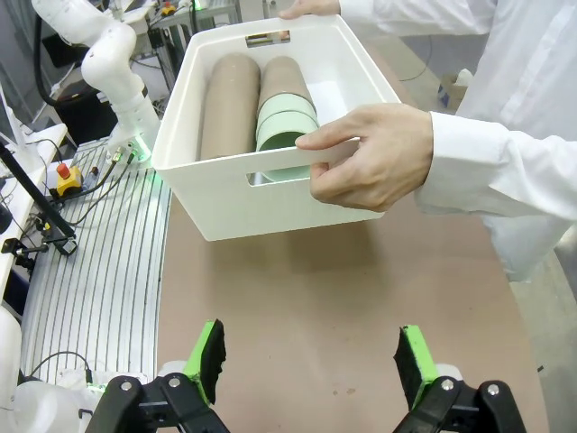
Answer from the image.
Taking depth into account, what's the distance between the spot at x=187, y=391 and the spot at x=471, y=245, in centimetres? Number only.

56.8

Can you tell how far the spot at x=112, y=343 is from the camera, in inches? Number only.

24.0

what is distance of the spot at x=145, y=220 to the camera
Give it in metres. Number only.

0.789

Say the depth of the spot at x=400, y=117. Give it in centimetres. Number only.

25.2

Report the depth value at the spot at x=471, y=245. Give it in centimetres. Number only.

51.9

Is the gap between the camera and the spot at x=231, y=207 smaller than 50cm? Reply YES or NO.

YES

